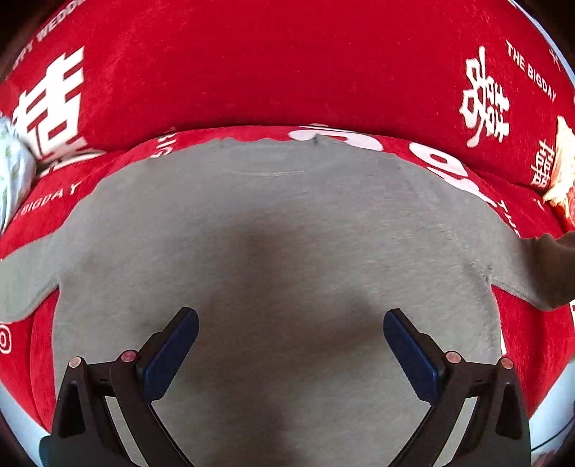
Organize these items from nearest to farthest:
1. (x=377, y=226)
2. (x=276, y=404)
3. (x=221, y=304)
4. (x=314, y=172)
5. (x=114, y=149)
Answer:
(x=276, y=404) → (x=221, y=304) → (x=377, y=226) → (x=314, y=172) → (x=114, y=149)

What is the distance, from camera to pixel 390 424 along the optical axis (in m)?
0.100

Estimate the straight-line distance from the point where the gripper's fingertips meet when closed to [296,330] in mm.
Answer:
20

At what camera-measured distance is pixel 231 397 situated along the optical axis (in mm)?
108

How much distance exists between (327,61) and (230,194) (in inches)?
8.47

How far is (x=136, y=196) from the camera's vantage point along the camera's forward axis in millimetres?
193

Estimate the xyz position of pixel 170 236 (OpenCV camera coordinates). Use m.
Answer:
(-0.100, -0.008, 0.168)

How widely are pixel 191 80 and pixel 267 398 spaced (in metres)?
0.356

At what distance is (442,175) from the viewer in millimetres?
269

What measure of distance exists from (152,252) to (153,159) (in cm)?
14.9

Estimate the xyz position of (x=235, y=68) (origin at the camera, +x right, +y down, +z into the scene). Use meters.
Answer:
(-0.070, -0.229, 0.214)

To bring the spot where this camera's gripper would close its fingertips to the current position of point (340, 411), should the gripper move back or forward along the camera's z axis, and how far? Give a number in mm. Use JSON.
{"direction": "back", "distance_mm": 25}

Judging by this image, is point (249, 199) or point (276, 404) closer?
point (276, 404)

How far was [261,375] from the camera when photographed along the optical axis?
4.61 inches

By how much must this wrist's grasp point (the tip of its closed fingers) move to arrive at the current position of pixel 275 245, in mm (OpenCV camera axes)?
(-11, -35, 39)

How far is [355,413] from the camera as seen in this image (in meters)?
0.105

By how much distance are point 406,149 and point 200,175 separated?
0.307m

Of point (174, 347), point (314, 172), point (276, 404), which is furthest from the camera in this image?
point (314, 172)

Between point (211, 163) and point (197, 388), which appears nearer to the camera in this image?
point (197, 388)

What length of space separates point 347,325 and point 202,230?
0.134 meters

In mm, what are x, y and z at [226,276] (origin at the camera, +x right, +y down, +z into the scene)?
(-45, 22, 152)

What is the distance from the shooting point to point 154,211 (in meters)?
0.183

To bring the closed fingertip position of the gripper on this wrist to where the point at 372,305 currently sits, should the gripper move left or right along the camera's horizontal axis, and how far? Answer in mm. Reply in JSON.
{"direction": "right", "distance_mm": 58}

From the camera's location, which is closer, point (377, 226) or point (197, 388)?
point (197, 388)

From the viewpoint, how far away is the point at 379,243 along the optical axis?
175mm

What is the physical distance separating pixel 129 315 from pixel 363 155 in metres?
0.293

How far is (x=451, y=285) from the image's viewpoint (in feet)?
0.505
